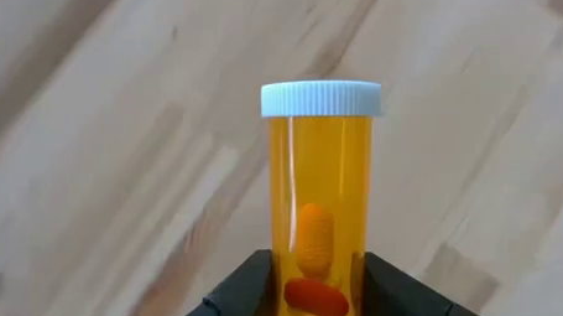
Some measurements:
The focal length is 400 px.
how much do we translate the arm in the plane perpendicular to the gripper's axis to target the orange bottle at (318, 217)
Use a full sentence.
In the plane normal to the approach direction, the tool must move to align with the orange bottle at (318, 217) by 0.3 centimeters to the left and 2.1 centimeters up.
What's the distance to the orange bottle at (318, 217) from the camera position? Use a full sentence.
The camera is separated from the orange bottle at (318, 217) by 9.0 centimeters.
